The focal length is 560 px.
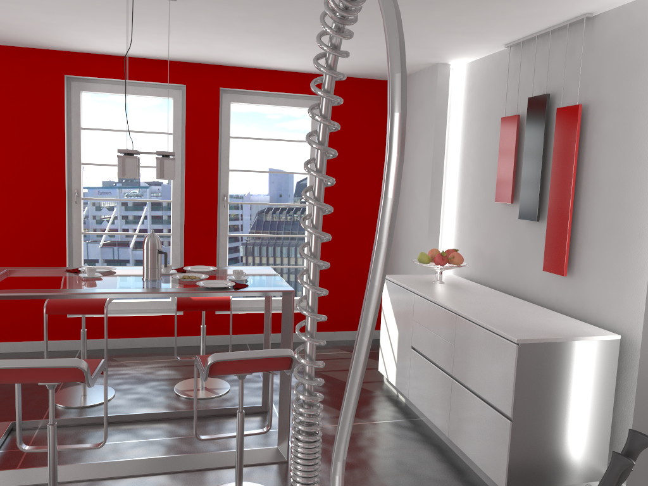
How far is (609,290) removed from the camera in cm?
306

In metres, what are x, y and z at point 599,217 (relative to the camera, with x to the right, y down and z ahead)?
(1.54, -0.14, 3.13)

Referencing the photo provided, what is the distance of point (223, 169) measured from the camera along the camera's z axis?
209 inches

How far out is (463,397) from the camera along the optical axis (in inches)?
127

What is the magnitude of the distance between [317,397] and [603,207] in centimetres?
297

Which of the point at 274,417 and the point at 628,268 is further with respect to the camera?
the point at 274,417

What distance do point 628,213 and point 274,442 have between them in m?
2.40

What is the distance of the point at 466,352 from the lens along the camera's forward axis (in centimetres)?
319

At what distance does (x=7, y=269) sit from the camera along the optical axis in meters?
3.36

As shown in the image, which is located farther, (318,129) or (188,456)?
(188,456)

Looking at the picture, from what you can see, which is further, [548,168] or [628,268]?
[548,168]

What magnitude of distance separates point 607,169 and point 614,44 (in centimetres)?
67

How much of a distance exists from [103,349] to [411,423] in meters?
2.90

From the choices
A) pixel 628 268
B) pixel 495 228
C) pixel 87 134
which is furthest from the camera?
pixel 87 134

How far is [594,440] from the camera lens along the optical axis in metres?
2.92

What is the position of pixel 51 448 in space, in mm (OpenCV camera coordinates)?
(-1205, 909, 2483)

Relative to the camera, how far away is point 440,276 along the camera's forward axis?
4.16m

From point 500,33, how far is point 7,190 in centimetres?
408

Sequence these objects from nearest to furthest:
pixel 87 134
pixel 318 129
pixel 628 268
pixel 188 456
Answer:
1. pixel 318 129
2. pixel 628 268
3. pixel 188 456
4. pixel 87 134

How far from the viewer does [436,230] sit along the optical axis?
4779mm

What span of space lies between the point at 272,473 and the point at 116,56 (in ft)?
12.1

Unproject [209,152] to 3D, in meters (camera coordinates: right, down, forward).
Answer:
(-1.05, -0.83, 5.14)

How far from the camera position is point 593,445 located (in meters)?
2.92
